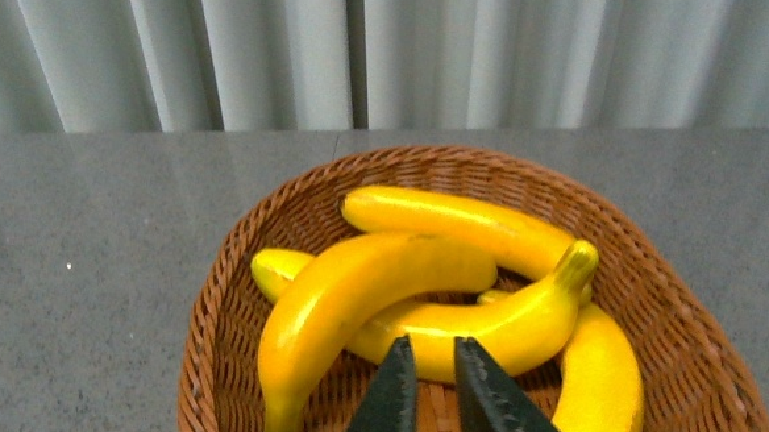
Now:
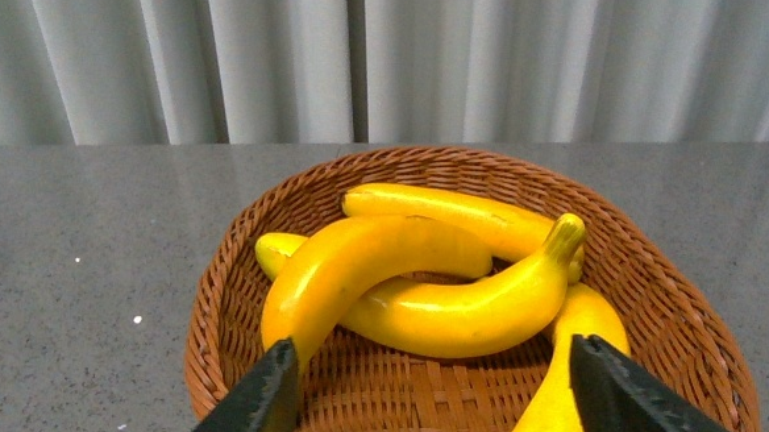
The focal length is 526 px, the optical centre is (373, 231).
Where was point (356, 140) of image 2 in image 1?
[355, 126]
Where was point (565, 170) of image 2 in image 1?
[573, 162]
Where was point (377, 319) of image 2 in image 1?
[379, 342]
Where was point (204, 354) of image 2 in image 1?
[198, 398]
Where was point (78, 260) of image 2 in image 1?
[69, 266]
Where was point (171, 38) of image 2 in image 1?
[161, 22]
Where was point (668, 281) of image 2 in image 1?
[683, 307]
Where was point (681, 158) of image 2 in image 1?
[692, 147]
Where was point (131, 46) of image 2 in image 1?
[118, 29]
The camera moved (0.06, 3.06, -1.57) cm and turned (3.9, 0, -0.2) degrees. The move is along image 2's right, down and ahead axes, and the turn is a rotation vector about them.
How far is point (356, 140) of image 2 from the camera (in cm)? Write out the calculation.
Match in image 1: (355, 126)
Lens distortion: small
Corrected for the turn = (355, 126) rotated by (-3.9, 0, 0.2) degrees = (356, 163)
Disparity in y = 163 - 140 = 23 px
Pixels from centre = 163 - 231 = -68 px
Depth = (focal length × move down - pixels from centre × move ahead) / disparity = (526 × 3.06 - (-68) × (-1.57)) / 23 = (1609.56 - 106.76) / 23 = 1502.8 / 23 = 65.3 cm
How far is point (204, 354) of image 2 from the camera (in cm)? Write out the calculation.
Match in image 1: (198, 398)
Lens distortion: small
Corrected for the turn = (198, 398) rotated by (-3.9, 0, 0.2) degrees = (193, 438)
Disparity in y = 438 - 354 = 84 px
Pixels from centre = 438 - 231 = 207 px
Depth = (focal length × move down - pixels from centre × move ahead) / disparity = (526 × 3.06 - 207 × (-1.57)) / 84 = (1609.56 - (-324.99)) / 84 = 1934.55 / 84 = 23.0 cm
